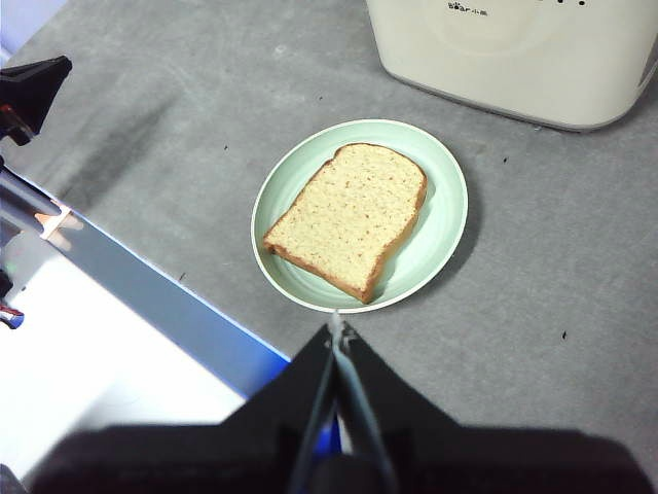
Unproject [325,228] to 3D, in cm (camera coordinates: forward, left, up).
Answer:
(41.3, 1.1, 1.5)

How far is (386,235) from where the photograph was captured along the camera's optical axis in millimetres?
395

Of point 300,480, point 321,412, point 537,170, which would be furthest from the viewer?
point 537,170

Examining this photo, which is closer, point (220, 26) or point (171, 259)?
point (171, 259)

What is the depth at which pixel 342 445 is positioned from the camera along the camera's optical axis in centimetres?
12.5

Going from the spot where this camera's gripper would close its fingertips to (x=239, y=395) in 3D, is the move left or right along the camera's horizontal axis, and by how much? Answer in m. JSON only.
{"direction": "left", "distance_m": 0.084}

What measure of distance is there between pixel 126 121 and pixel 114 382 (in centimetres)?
33.5

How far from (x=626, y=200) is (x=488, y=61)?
0.16 m

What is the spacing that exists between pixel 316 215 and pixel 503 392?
212 millimetres

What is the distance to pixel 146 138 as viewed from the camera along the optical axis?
57.1cm

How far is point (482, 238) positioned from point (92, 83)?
575 mm

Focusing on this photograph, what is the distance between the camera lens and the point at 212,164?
0.52m

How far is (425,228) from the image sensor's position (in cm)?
41.3

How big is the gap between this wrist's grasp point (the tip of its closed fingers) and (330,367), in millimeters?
25

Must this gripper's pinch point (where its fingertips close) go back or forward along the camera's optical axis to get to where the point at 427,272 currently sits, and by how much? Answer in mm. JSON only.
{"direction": "forward", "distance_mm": 245}

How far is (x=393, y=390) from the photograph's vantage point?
0.09m

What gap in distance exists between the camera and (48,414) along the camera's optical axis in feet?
1.40

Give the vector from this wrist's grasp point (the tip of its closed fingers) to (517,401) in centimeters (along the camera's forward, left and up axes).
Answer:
(20.4, -13.1, -8.7)

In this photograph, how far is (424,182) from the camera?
41.7 centimetres

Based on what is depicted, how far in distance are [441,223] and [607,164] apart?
0.480 feet

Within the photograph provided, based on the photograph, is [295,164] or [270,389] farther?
[295,164]

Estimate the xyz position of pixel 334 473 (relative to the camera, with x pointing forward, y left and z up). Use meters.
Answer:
(0.073, 0.000, -0.036)

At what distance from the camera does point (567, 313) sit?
0.35m

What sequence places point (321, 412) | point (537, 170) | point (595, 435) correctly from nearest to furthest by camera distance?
point (321, 412) → point (595, 435) → point (537, 170)

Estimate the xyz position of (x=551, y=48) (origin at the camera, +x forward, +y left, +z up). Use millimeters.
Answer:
(339, -156, 143)

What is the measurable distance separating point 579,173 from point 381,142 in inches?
6.97

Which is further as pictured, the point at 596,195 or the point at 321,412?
the point at 596,195
